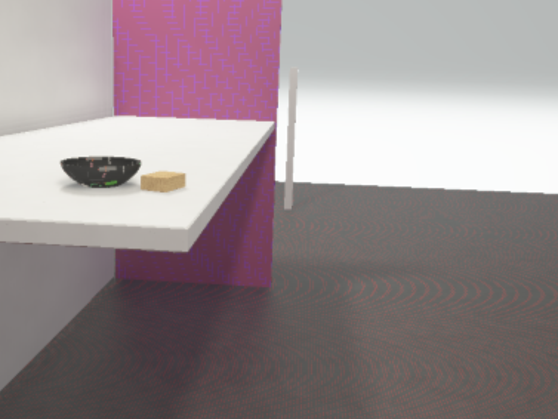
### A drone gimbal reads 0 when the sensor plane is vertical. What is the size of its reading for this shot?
About 12°.

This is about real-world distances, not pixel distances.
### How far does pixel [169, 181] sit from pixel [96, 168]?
About 0.105 meters.

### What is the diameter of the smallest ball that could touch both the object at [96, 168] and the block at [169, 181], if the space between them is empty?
About 0.017 meters.

